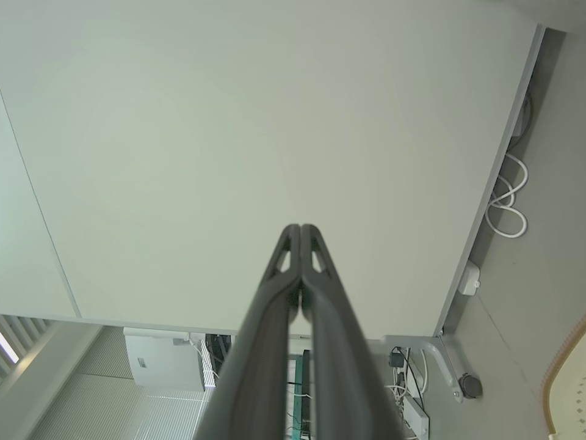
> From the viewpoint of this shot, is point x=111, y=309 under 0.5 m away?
No.
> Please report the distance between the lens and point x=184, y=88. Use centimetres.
Maybe 64.0 cm.
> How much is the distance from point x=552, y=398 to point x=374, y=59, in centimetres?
Best guess: 65.2 cm.
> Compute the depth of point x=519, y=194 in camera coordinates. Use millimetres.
691 mm from the camera.
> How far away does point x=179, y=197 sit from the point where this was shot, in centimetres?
Point x=179, y=197 sits about 76.8 cm away.
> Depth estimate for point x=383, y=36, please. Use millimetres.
It's 573 mm away.
